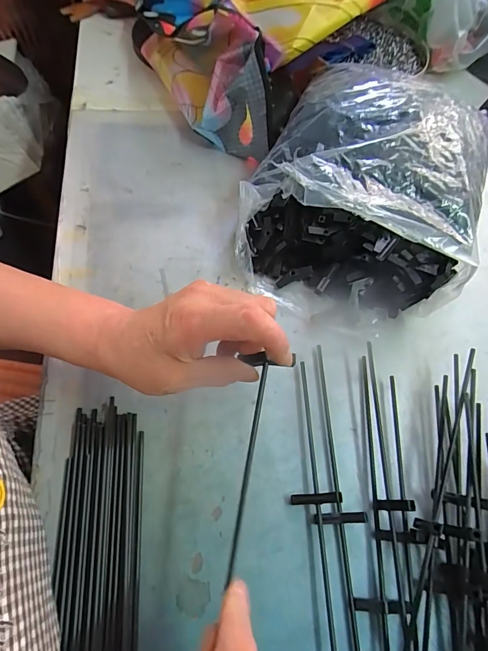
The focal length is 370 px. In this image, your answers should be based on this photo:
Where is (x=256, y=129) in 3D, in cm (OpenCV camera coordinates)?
(1.5, -22.9, 43.6)

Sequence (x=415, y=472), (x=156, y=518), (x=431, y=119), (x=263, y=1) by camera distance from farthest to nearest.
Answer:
(x=263, y=1) → (x=431, y=119) → (x=415, y=472) → (x=156, y=518)

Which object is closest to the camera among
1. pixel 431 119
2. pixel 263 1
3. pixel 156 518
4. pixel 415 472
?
pixel 156 518

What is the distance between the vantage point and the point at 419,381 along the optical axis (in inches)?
14.46

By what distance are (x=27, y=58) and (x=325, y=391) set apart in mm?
876

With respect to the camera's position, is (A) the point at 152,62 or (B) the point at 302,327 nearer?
(B) the point at 302,327

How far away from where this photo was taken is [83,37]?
0.572m

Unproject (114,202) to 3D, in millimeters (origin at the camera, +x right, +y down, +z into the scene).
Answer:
(-149, -141, 431)

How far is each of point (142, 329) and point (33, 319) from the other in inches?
3.41

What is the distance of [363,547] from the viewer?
299 mm

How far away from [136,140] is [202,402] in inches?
13.71

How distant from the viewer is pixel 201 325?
218mm

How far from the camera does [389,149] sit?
0.341 m

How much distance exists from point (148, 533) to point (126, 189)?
1.181ft

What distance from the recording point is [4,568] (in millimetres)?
189

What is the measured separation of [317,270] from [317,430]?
0.166 m

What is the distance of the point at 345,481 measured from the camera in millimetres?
321

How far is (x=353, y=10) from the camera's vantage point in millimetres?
449

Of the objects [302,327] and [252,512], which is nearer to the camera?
[252,512]

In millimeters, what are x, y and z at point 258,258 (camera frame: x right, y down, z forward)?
(16, -71, 396)

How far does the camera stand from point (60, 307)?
0.268m

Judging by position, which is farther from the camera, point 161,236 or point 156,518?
point 161,236

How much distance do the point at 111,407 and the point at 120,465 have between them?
0.049 meters
